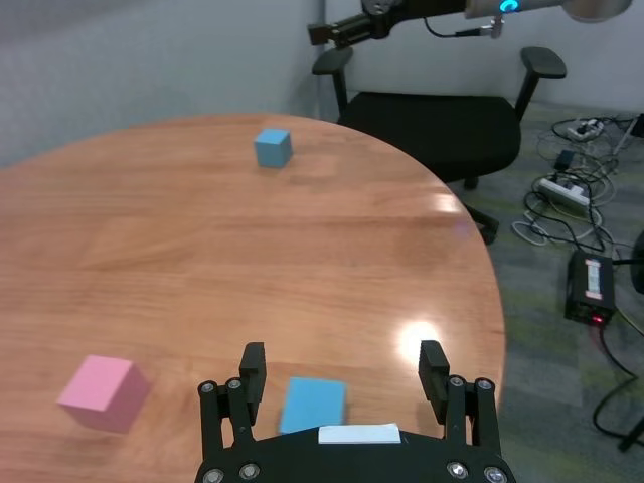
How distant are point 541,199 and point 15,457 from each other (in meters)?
1.758

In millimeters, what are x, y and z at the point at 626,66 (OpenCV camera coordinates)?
(905, -524, 1147)

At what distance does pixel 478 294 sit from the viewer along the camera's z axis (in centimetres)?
28.1

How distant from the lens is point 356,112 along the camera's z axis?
1.290 metres

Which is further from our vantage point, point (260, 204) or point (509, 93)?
point (509, 93)

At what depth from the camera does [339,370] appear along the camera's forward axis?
24.5 centimetres

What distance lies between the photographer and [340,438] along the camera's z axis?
0.347 ft

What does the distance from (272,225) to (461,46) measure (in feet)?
3.813

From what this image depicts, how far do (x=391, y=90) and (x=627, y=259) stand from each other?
3.234 ft

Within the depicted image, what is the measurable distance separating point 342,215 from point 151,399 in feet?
0.695

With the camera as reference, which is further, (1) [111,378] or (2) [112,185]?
(2) [112,185]

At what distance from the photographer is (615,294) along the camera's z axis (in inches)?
47.87

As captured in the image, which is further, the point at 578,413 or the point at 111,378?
the point at 578,413

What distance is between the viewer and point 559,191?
4.940ft

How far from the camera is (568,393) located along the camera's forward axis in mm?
995

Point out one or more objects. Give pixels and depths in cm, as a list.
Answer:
- power brick [590,288]: 114.9 cm
- black office chair [442,125]: 117.5 cm
- pink block [98,392]: 21.3 cm

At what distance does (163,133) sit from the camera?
52.3 centimetres

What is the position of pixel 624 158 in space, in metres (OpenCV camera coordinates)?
(1.394, -0.396, 1.775)
